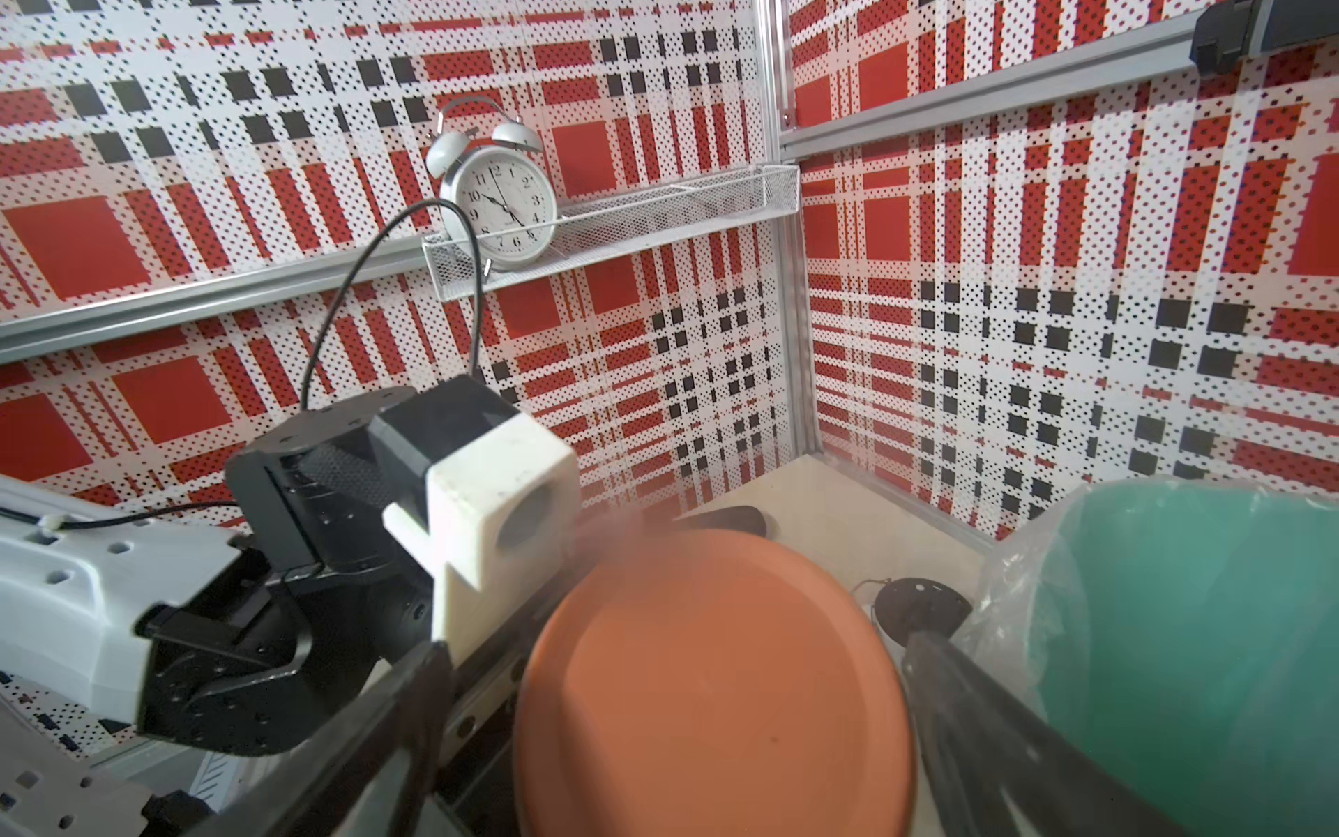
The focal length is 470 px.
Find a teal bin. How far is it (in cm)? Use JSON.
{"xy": [1155, 620], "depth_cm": 24.3}
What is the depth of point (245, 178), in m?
0.45
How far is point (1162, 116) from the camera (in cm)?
34.7
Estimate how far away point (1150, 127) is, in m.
0.35
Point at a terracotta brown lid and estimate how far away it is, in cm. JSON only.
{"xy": [727, 754], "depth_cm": 8.5}
